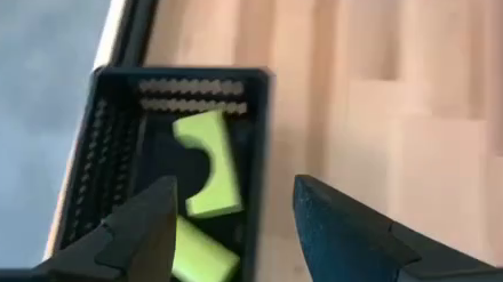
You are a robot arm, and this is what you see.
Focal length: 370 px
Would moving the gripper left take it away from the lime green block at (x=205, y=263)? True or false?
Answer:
False
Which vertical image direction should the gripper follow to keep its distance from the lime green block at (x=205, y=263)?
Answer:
Up
